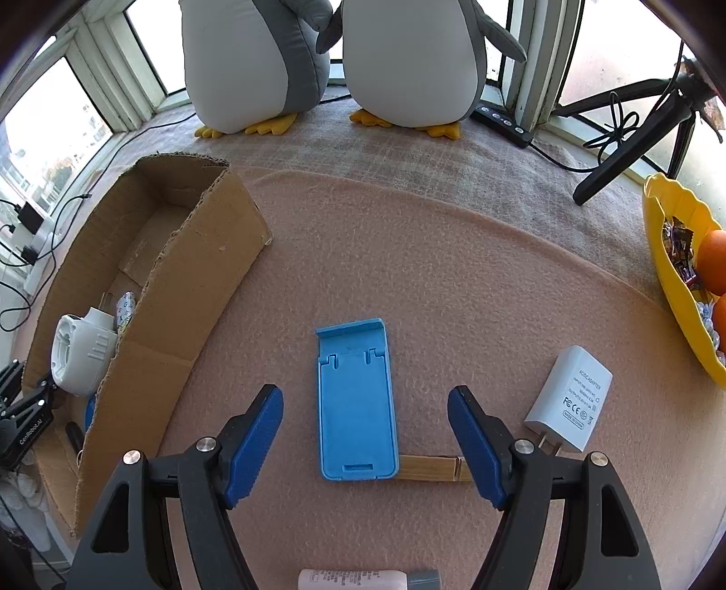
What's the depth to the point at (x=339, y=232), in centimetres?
roughly 17.5 cm
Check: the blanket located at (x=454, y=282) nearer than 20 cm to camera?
yes
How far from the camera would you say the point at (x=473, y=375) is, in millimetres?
roughly 137 mm
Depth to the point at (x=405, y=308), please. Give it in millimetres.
roughly 153 mm
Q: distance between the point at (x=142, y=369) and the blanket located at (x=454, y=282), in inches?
roughly 6.9 in
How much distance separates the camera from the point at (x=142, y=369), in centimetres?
roughly 10.5 cm
